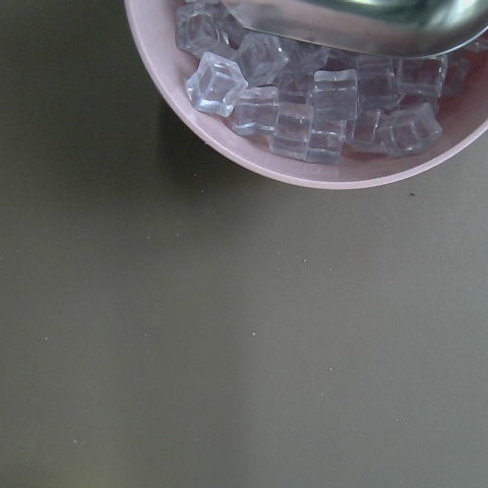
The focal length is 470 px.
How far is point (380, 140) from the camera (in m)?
0.261
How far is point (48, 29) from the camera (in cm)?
31.4
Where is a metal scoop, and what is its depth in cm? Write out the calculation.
Location: (393, 27)
Endpoints: (253, 28), (486, 28)
Size in the image = 486 - 253 = 233 px
Physical size: about 11.4 cm
Depth = focal length * physical size / size in the image = 470 * 11.4 / 233 = 23.0 cm
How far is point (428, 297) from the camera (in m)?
0.327
